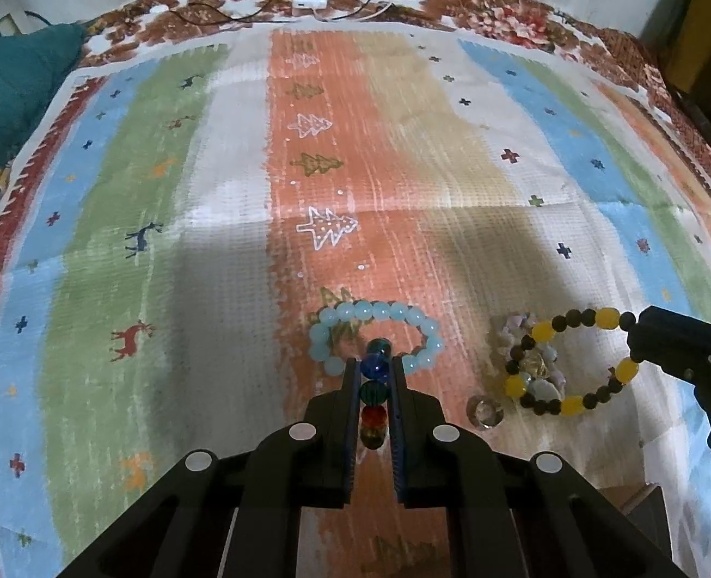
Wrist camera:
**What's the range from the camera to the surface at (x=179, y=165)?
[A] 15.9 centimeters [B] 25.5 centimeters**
[B] 25.5 centimeters

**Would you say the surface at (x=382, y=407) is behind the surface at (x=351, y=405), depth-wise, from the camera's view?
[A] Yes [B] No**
[A] Yes

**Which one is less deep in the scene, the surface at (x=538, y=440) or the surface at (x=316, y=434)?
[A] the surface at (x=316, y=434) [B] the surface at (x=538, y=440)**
[A] the surface at (x=316, y=434)

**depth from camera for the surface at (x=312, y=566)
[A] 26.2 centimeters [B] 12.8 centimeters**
[B] 12.8 centimeters

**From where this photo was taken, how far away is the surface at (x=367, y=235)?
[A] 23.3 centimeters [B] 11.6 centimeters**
[A] 23.3 centimeters

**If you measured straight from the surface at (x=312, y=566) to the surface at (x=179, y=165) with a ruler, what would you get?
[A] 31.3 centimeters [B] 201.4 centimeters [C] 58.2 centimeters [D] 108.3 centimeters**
[A] 31.3 centimeters

